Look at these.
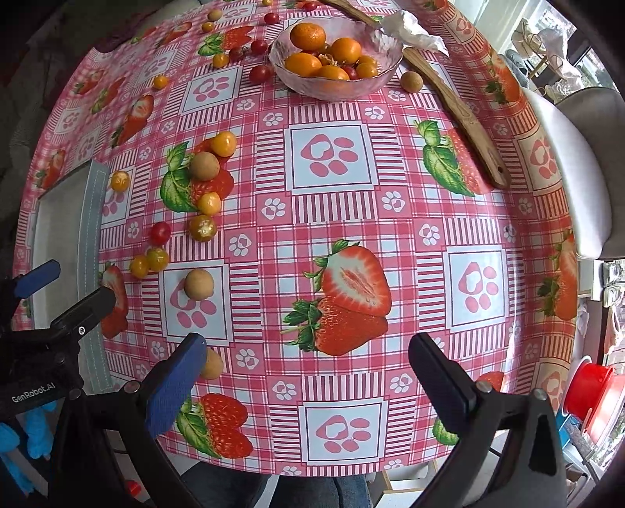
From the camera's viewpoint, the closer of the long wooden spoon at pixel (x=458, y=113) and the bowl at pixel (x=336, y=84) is the bowl.
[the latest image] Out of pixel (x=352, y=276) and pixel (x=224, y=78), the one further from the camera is pixel (x=224, y=78).
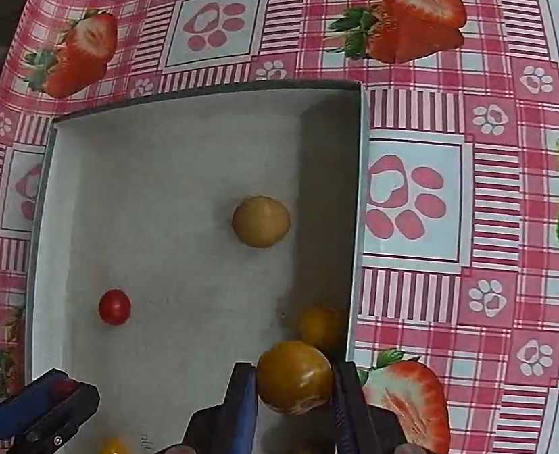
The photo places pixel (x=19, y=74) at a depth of 27.1 centimetres.
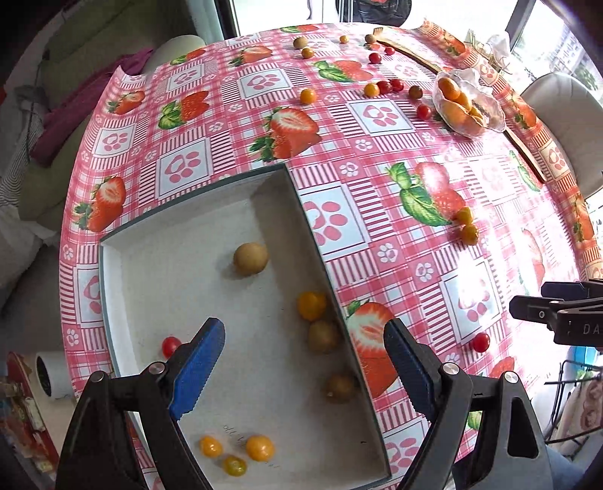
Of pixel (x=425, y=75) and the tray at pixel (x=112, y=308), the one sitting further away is pixel (x=425, y=75).
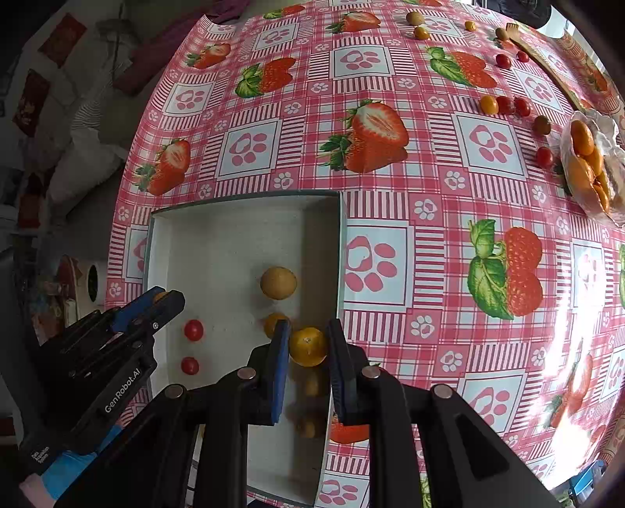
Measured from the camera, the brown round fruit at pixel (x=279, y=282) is 18.0 centimetres away.
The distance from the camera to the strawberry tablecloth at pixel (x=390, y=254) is 18.2 centimetres.
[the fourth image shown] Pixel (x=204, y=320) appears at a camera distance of 22.6 centimetres.
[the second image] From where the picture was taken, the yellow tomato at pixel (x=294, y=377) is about 10.6 centimetres away.
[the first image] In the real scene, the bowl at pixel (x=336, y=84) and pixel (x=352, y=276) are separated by 15.5 centimetres, point to point.
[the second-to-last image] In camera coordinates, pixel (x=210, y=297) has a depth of 19.0 centimetres.
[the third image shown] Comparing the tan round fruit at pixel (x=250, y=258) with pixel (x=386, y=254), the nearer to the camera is the tan round fruit at pixel (x=250, y=258).
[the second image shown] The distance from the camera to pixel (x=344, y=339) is 18.5 centimetres.
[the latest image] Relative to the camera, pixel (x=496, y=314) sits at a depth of 14.9 centimetres.
